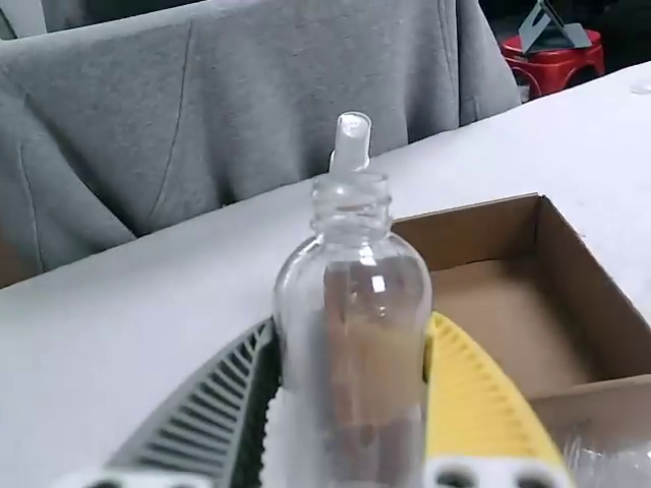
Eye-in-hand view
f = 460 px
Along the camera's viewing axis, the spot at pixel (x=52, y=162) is 40 cm out.
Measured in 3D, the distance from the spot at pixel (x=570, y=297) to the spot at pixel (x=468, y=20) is 30 cm.
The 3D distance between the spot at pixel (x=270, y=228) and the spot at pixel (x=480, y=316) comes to 22 cm.
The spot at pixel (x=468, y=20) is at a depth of 45 cm.
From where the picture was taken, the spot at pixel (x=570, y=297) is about 29 cm away.
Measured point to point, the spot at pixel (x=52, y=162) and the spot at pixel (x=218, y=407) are 39 cm apart.
